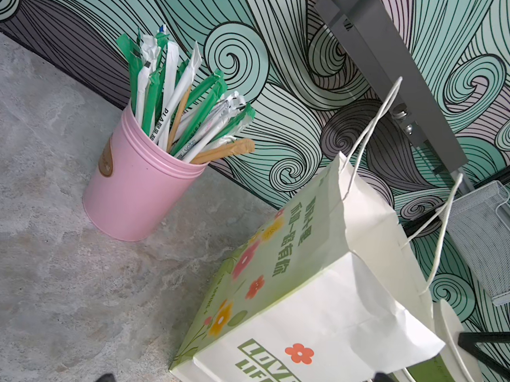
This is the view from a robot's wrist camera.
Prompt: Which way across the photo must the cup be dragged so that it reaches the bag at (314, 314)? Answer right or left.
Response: right

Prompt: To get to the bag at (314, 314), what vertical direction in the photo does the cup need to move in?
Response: down

